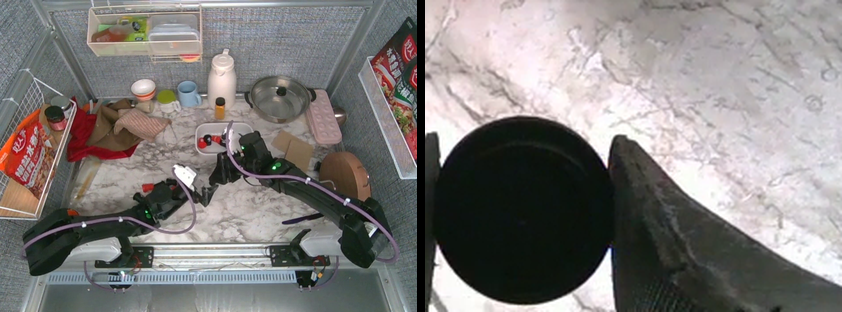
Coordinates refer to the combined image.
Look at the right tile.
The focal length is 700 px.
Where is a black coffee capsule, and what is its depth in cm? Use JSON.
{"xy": [518, 217], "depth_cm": 13.4}
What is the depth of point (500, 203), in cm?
13.3
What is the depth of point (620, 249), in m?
0.125
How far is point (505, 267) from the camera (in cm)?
13.5
